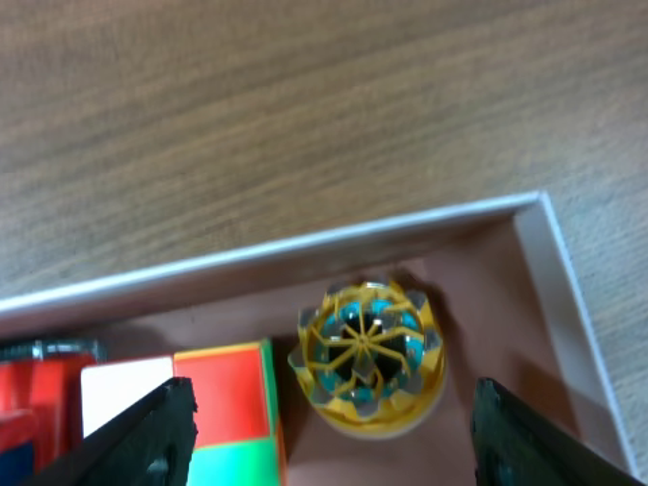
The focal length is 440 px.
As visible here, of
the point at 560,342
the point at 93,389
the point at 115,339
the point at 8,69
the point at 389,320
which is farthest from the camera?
the point at 8,69

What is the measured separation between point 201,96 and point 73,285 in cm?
9.4

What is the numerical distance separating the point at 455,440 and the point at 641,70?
0.195 m

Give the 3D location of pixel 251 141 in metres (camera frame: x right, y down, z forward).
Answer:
(-0.031, -0.044, 0.188)

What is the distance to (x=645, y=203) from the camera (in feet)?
0.639

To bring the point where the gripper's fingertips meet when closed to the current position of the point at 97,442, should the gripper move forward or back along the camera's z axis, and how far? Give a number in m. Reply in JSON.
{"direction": "back", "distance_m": 0.029}

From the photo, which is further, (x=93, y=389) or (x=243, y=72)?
(x=243, y=72)

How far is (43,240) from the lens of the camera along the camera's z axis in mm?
176

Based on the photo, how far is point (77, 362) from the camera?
0.134 metres

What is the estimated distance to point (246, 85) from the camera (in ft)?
0.632

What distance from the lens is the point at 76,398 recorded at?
0.128 m

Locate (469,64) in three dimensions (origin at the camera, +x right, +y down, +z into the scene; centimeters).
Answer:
(6.8, -8.3, 20.1)

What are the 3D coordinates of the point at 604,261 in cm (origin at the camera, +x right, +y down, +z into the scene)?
(12.4, 0.8, 18.9)

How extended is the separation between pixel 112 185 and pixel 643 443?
244mm

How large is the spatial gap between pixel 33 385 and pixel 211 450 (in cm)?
5.4

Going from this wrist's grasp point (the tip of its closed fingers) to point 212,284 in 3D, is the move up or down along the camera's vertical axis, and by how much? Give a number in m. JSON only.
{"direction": "up", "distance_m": 0.023}

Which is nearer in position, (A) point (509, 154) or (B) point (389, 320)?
(B) point (389, 320)

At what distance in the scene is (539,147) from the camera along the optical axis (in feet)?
0.644

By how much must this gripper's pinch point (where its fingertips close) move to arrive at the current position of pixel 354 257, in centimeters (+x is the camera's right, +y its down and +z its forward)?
(0.8, -3.0, 3.8)

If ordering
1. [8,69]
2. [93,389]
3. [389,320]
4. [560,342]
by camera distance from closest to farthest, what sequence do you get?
[560,342]
[93,389]
[389,320]
[8,69]

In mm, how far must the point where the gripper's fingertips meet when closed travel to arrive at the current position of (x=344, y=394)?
42

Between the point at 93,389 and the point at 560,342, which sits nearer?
the point at 560,342

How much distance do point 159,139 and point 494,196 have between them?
14.6 cm

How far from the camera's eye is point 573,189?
0.194m

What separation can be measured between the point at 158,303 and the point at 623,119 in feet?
0.712

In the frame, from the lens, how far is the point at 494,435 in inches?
3.17

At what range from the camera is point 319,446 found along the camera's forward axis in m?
0.166
